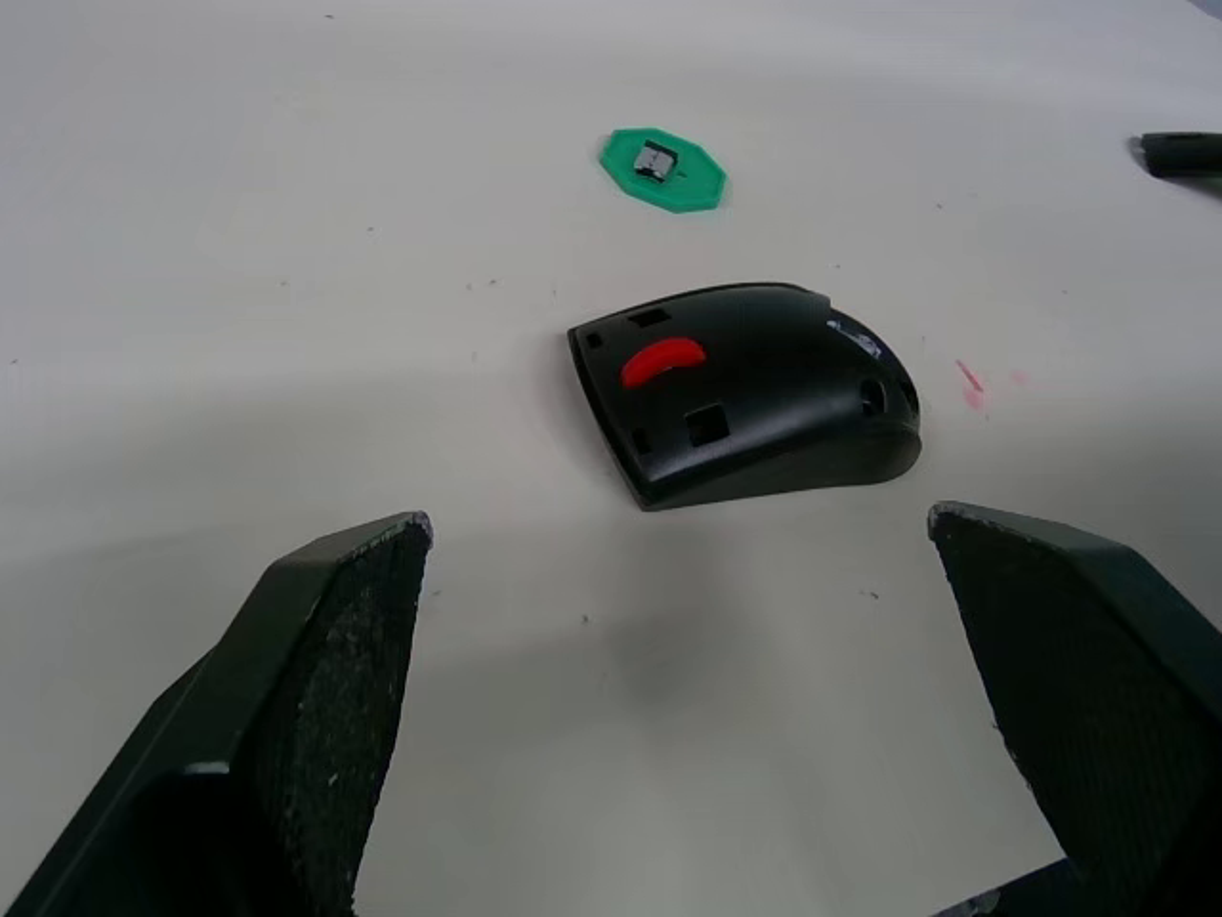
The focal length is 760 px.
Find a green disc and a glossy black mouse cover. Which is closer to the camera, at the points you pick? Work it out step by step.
Green disc: pixel (655, 167), depth: about 26.1 cm
Glossy black mouse cover: pixel (728, 392), depth: about 17.9 cm
Compare the depths: 17.9 < 26.1
Answer: glossy black mouse cover
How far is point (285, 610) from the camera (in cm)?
6.7
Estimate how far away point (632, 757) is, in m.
0.139
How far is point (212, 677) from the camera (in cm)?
6.1
